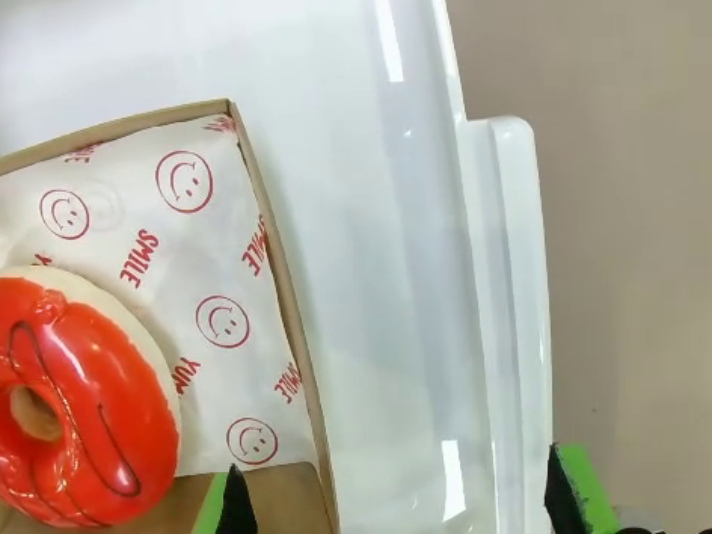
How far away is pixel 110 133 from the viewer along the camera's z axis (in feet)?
0.43

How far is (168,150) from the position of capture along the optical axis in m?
0.15

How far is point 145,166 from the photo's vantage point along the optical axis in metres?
0.15

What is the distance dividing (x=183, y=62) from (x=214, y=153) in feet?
0.09

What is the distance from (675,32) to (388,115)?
98mm

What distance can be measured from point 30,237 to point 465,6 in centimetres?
15.2

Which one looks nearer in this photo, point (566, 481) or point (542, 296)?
point (566, 481)

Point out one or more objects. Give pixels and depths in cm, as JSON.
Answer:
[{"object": "red donut", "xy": [53, 398], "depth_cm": 13.7}]

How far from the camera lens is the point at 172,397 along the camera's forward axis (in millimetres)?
154

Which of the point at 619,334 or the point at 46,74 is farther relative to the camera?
the point at 619,334

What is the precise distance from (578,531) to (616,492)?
0.11 m

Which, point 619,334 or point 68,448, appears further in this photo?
point 619,334

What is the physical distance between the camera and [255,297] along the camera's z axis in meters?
0.16

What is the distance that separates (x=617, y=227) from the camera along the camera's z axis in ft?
0.52

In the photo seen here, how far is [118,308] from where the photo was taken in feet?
0.50

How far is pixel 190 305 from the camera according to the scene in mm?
160

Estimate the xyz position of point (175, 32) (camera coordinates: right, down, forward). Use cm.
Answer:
(-5.0, -6.6, 13.8)

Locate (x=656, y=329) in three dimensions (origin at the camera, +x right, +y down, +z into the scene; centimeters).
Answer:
(10.4, 2.0, 16.8)
